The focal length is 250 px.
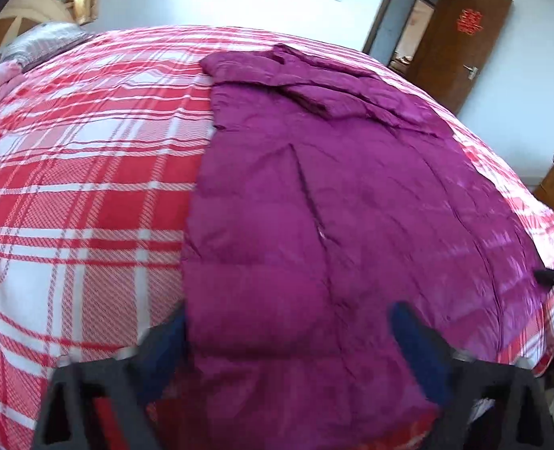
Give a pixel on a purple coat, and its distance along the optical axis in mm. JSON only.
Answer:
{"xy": [331, 205], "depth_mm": 157}

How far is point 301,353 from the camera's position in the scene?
0.319 ft

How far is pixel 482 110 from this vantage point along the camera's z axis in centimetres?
147.7

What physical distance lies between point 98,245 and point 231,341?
0.294 feet

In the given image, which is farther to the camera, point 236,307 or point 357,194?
point 357,194

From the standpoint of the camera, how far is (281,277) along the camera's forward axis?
0.380 ft

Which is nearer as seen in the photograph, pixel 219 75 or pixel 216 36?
pixel 219 75

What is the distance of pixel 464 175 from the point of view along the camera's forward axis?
0.242 meters

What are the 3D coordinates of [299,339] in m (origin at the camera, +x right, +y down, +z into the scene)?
(0.009, 0.050, 0.099)

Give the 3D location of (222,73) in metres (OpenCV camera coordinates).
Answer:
(-0.071, -0.189, 0.261)

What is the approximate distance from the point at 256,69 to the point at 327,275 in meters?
0.313

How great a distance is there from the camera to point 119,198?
0.132 metres

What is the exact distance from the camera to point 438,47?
1.683m

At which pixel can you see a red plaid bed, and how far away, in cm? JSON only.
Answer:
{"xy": [83, 197], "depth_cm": 12.3}

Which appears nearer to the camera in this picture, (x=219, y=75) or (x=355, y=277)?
(x=355, y=277)

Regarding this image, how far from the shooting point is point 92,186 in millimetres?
131

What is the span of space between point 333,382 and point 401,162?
21.3cm

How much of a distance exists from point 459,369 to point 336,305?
68mm

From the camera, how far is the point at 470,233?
0.172 m
